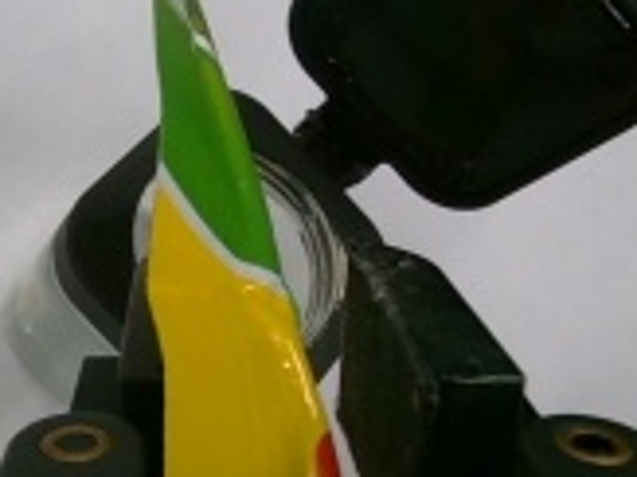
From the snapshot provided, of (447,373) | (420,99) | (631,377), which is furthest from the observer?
(631,377)

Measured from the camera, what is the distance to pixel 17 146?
0.276m

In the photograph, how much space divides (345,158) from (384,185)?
0.380 feet

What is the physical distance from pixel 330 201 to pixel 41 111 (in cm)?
11.5

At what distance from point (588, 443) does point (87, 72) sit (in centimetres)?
25.6

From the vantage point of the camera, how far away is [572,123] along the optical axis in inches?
8.05

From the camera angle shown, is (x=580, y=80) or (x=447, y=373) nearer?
(x=447, y=373)

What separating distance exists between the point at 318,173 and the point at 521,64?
5.9cm

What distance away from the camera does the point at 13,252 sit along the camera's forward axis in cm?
26.4

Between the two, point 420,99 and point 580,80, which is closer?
point 580,80

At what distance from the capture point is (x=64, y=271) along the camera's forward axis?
0.647 ft

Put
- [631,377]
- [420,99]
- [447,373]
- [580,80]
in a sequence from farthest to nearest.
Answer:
[631,377] → [420,99] → [580,80] → [447,373]

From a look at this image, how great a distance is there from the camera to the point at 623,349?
395 mm

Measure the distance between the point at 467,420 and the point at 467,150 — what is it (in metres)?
0.149

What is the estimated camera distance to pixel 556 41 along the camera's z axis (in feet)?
0.644

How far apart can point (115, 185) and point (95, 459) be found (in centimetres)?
13.8

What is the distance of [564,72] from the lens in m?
0.199

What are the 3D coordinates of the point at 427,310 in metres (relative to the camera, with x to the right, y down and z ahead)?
(0.011, 0.008, 0.093)

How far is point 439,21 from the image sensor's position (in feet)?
0.674

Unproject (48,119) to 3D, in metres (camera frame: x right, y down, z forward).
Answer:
(-0.093, -0.041, 0.285)

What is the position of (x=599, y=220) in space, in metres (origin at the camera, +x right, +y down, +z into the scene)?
(0.126, -0.007, 0.411)

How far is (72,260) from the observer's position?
19.2 cm
